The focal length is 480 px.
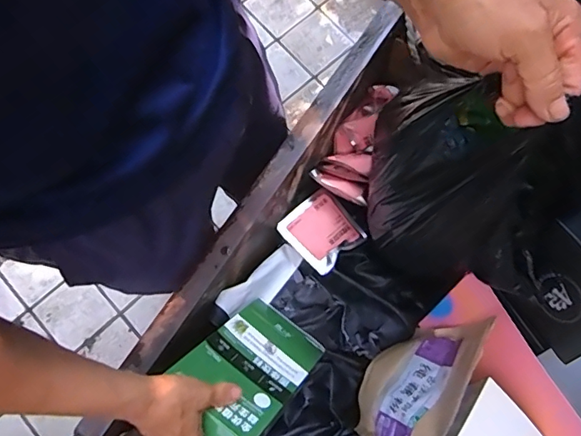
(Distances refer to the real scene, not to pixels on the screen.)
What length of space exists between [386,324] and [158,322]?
317 millimetres

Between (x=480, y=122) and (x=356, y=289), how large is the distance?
0.956 feet

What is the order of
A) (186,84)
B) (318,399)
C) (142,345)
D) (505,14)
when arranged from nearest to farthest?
(505,14) → (186,84) → (142,345) → (318,399)

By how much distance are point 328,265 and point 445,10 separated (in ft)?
1.506

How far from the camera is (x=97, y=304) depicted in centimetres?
125.3

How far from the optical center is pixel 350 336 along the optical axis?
0.705 meters

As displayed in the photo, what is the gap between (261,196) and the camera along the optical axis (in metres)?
0.599

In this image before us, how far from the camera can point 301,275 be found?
727mm

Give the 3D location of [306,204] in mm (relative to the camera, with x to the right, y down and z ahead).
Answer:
(24, -19, 731)

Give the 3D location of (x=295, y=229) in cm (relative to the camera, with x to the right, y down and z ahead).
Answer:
(0.8, 1.8, 71.5)

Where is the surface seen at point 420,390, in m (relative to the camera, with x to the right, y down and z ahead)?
(0.148, 0.196, 0.534)

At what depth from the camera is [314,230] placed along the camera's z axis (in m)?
0.716

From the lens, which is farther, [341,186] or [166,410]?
[341,186]

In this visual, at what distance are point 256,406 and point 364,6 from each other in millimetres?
1309

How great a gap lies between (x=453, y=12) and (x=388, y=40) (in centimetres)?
41.3

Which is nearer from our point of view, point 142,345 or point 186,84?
point 186,84

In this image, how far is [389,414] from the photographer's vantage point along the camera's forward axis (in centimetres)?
54.4

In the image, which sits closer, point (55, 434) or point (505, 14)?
point (505, 14)

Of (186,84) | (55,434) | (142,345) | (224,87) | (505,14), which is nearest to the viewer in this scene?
(505,14)

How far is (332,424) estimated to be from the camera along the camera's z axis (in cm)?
63.1

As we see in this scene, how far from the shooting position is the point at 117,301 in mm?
1263

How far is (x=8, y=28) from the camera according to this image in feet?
0.695

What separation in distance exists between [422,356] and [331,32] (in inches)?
45.33
